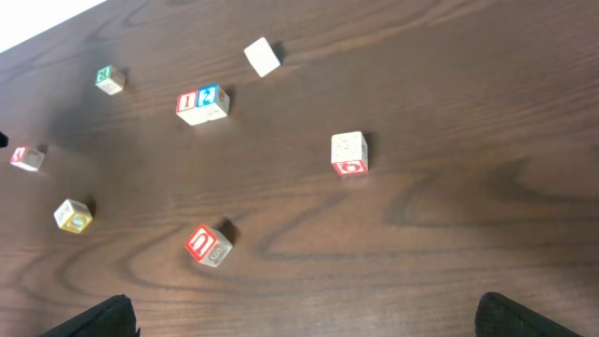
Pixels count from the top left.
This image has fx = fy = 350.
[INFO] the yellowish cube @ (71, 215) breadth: 4.2 cm
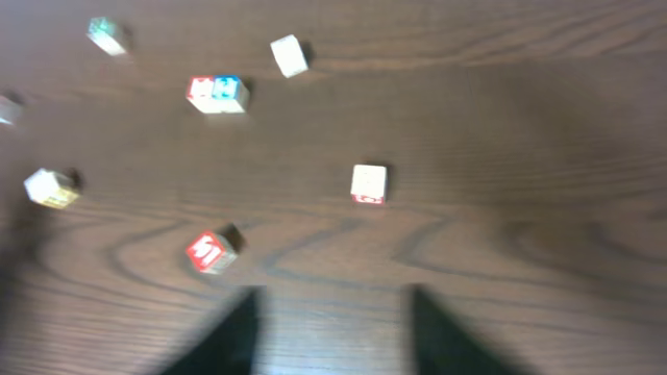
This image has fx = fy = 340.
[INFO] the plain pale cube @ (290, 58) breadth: 3.2 cm
